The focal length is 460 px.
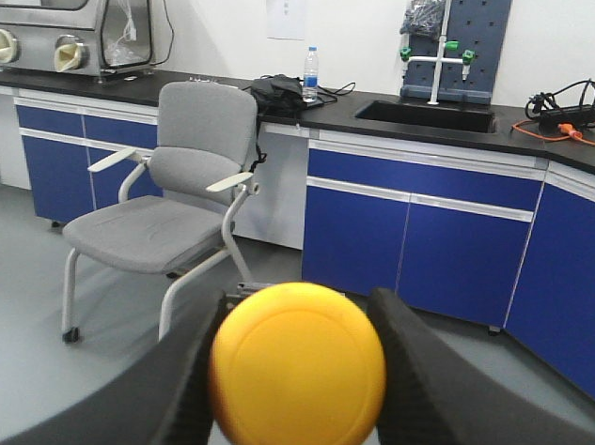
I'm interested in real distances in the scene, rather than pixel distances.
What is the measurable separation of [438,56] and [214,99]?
3.325 ft

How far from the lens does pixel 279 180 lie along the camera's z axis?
2175 mm

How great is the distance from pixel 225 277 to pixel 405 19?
1.383 m

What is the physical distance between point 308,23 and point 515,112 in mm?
1047

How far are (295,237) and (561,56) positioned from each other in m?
1.409

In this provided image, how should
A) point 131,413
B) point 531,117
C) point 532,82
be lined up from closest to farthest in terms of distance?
point 131,413, point 531,117, point 532,82

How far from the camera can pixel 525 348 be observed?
176.3cm

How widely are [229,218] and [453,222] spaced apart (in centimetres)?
78.5

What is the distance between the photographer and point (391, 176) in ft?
5.474

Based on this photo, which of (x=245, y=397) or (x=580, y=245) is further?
(x=580, y=245)

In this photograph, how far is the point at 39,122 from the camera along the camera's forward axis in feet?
7.088

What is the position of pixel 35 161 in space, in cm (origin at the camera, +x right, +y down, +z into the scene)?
(-127.3, -29.6, 227.5)

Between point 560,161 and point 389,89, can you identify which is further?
point 389,89

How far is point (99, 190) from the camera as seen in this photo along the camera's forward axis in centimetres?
220.6

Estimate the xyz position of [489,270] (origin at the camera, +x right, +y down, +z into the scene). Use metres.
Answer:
(0.686, 0.173, 1.687)

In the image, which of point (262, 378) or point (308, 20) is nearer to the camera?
point (262, 378)

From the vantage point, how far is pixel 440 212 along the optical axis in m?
1.661

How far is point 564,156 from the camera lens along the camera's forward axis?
1.410m

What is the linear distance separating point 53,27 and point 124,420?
2.489 meters

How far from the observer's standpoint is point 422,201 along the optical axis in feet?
5.469

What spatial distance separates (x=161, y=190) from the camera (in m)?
1.984

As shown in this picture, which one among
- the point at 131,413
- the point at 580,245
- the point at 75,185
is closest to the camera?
the point at 131,413

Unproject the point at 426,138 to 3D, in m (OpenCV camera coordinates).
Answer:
(0.433, -0.284, 1.565)
